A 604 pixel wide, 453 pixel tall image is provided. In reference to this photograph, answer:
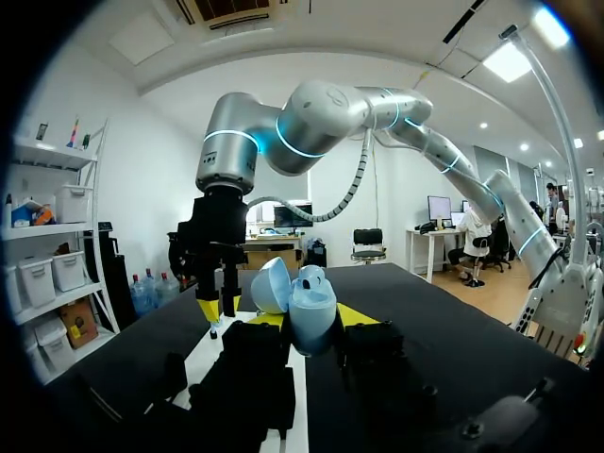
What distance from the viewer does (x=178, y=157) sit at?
230.6cm

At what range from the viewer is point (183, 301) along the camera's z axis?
0.39m

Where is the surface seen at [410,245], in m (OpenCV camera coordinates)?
(1.408, 0.222, 2.596)

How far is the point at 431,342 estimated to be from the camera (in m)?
0.22

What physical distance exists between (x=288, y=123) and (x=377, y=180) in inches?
115.92

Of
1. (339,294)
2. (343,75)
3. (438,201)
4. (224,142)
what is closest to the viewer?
(224,142)

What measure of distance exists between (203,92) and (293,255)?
2.17 m

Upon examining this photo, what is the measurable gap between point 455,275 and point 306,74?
3268 millimetres

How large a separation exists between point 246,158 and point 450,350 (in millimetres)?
404

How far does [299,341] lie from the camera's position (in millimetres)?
96

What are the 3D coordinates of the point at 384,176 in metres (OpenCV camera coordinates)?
(1.154, -0.843, 2.921)

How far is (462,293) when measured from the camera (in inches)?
65.30

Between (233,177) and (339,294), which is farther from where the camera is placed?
(339,294)

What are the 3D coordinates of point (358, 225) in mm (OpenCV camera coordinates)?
(697, -78, 2921)

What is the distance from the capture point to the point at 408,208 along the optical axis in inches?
103.98

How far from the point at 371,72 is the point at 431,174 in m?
1.85

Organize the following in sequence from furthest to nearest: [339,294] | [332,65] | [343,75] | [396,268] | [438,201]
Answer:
[438,201], [343,75], [332,65], [396,268], [339,294]

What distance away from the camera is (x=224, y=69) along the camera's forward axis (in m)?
1.39

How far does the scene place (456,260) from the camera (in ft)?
6.93

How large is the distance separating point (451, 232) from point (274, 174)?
2601mm

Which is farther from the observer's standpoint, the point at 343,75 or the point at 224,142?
the point at 343,75

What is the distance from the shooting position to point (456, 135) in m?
2.54

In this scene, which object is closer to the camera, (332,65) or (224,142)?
(224,142)
